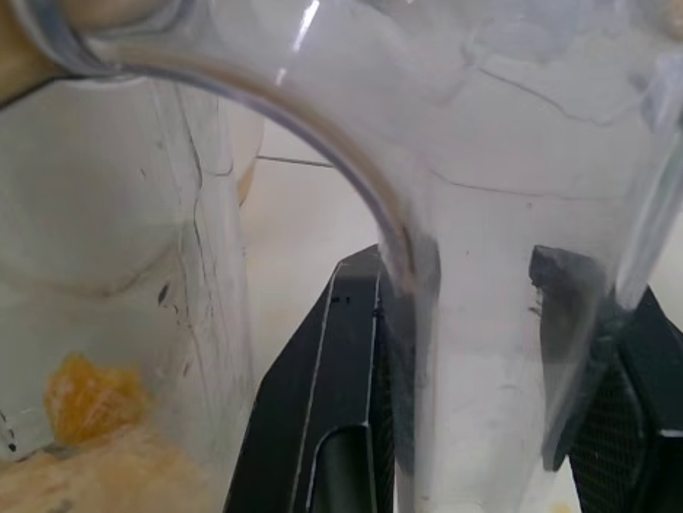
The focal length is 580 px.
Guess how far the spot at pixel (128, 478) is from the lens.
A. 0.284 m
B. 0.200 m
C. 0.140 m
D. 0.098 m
C

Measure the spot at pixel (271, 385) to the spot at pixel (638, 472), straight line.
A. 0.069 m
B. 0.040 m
B

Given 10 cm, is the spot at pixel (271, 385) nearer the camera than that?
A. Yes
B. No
A

